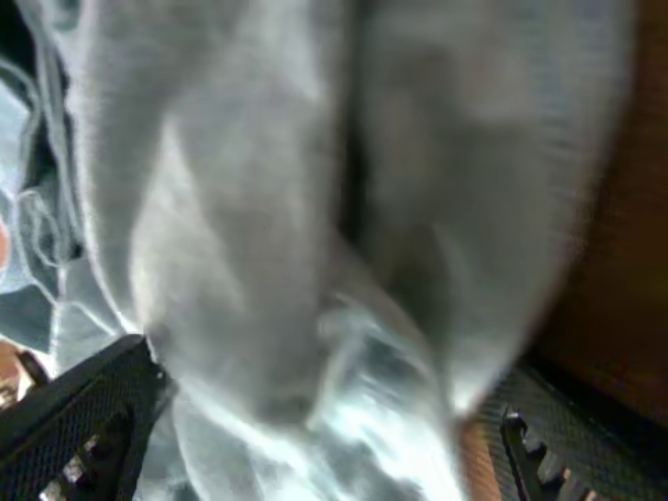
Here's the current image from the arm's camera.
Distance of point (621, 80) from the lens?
I'd say 6.3cm.
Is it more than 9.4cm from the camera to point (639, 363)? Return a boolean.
False
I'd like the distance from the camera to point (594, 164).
Close to 6.9cm.
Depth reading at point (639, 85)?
Point (639, 85) sits about 6.2cm away.
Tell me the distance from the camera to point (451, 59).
It's roughly 6.3cm from the lens.
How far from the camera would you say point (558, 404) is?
About 6.9cm.
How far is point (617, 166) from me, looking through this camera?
Roughly 6.7cm.
